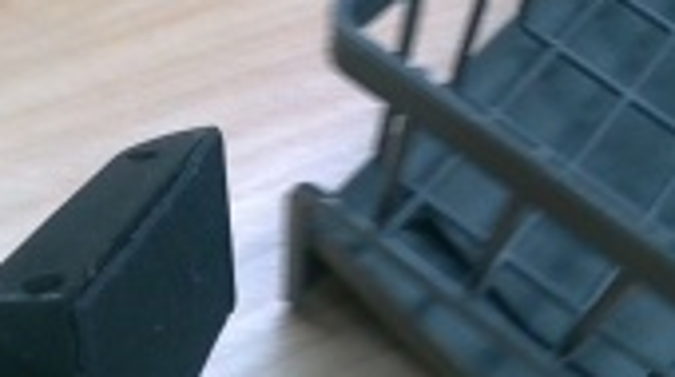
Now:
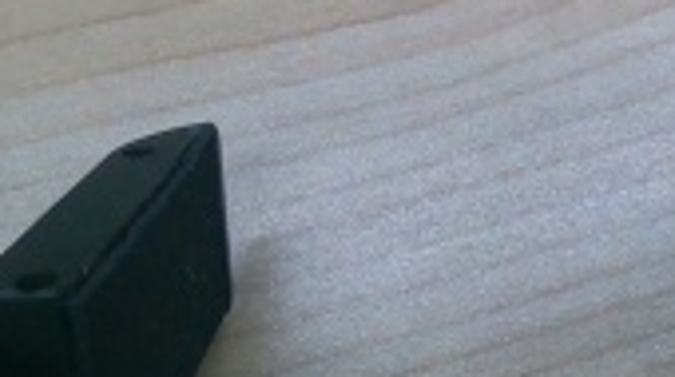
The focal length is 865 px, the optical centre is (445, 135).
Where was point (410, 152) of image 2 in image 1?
out of view
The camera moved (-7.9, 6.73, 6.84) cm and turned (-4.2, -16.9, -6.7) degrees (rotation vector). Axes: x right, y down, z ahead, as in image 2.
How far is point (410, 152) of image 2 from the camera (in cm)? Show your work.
Same point in image 1: out of view, so can't triangulate
Estimated depth ≈ 11.8 cm
